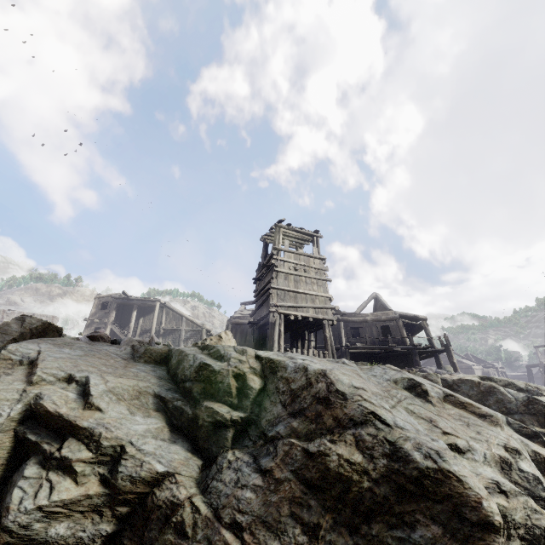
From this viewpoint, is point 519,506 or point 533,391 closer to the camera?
point 519,506

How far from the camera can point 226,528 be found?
326 cm

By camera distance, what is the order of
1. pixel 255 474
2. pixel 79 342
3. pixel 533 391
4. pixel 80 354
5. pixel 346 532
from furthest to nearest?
1. pixel 533 391
2. pixel 79 342
3. pixel 80 354
4. pixel 255 474
5. pixel 346 532

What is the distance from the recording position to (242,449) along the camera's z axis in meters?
4.23

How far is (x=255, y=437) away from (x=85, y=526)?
237cm

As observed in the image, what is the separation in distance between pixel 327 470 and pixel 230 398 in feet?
6.45

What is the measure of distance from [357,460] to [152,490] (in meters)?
2.83

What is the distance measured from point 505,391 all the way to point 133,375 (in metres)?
11.0

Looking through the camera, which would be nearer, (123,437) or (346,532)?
(346,532)

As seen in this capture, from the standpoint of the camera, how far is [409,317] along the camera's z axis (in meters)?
22.2

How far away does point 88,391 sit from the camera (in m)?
4.36

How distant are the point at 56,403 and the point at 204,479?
8.28 ft

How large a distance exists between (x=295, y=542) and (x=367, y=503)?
944 millimetres

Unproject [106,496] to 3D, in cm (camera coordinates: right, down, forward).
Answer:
(-223, 302, 366)

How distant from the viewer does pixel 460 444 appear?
4.88 m

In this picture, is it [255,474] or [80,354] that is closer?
[255,474]

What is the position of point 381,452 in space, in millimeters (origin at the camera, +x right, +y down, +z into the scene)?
(1381, 2291, 3467)

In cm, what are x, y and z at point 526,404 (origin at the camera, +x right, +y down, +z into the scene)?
(792, 410, 849)

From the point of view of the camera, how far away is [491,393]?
8.83 metres

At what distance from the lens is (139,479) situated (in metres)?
3.75

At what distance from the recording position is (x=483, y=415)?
20.2 ft

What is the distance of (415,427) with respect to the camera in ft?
12.9

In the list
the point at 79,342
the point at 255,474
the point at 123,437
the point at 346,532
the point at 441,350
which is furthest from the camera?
the point at 441,350
